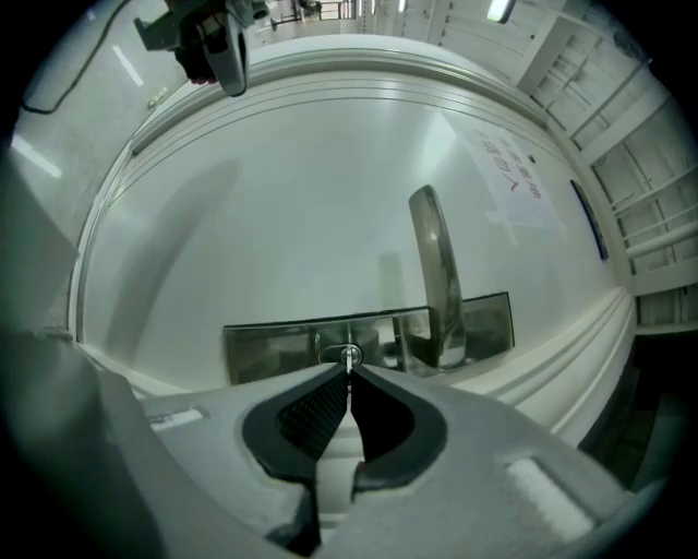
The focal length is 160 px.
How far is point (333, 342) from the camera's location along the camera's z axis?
142 millimetres

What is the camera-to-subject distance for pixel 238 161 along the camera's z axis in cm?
20.2

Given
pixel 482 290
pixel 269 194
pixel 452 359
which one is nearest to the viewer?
pixel 452 359

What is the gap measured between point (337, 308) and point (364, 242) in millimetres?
72

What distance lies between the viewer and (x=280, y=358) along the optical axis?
13.8 cm

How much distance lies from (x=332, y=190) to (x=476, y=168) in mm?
234

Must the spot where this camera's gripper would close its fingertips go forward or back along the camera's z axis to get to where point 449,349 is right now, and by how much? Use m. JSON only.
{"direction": "back", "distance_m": 0.019}

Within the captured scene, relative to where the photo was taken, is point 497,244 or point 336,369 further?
point 497,244

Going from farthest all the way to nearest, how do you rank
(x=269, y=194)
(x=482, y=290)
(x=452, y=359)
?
(x=269, y=194) > (x=482, y=290) > (x=452, y=359)

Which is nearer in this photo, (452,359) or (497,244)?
(452,359)

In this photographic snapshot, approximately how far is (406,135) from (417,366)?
1.049 ft

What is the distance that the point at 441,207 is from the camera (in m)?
0.178

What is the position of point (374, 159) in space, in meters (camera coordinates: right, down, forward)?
(0.033, -0.162, 0.194)

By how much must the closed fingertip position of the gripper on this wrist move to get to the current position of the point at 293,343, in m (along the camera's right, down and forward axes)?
(-0.045, 0.007, 0.036)

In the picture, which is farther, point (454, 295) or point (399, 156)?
point (399, 156)

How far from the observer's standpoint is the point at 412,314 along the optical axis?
0.148 m

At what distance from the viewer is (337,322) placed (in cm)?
14.8

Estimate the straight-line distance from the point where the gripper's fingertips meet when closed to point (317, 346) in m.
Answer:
0.042

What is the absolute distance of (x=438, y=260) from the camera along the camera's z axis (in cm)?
9.9

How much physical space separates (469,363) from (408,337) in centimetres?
7.4

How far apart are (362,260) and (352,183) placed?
0.328 feet

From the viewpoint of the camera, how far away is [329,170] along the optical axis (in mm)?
190

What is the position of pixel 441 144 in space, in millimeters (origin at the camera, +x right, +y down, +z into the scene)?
(149, -221, 205)

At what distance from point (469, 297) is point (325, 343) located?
0.513ft

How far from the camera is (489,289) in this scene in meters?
0.156

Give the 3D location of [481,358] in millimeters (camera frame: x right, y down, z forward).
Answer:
(137, 83, 135)

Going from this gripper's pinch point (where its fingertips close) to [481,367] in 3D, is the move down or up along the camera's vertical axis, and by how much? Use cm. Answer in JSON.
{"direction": "down", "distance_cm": 3.9}
